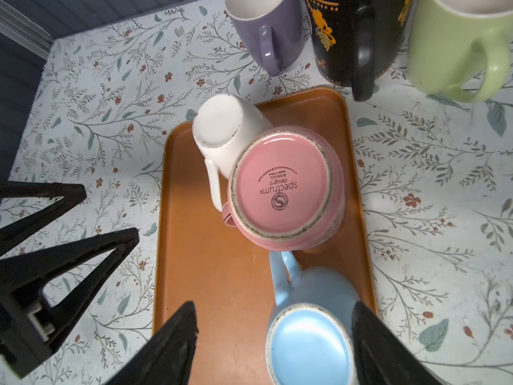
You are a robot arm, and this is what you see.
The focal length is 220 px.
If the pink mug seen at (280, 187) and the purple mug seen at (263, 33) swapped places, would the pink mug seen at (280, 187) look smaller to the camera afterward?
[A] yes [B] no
A

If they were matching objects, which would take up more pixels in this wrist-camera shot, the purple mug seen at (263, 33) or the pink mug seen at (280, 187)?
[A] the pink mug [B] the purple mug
A

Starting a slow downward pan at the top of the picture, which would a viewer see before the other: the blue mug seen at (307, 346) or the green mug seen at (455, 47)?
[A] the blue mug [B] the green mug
B

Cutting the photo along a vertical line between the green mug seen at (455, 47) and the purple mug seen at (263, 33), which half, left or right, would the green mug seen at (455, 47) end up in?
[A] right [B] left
A

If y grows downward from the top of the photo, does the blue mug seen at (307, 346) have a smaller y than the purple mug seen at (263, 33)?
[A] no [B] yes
A

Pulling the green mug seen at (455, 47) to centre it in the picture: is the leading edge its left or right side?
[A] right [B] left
B

